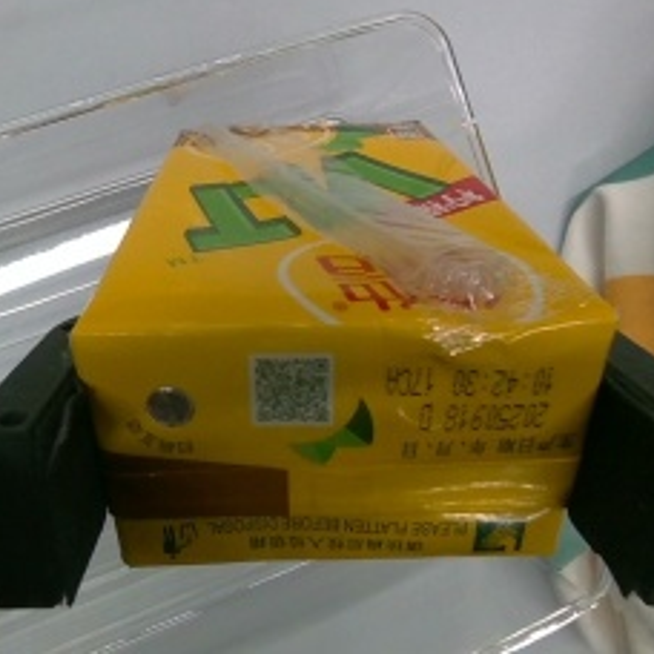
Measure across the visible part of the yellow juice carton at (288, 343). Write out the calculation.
True size ≈ 6.3 cm
Opposite edges: (73, 350), (612, 334)
Size in pixels = √((612 − 73)² + (350 − 334)²) = 539 px
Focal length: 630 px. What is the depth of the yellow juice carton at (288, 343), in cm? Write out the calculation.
Depth = focal length × true size ÷ size in pixels = 630 × 6.3 ÷ 539 = 7.4 cm
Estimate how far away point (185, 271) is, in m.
0.084
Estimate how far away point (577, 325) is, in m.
0.071
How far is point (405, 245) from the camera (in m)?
0.086
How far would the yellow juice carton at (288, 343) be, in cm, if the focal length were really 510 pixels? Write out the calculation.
Depth = focal length × true size ÷ size in pixels = 510 × 6.3 ÷ 539 = 6.0 cm
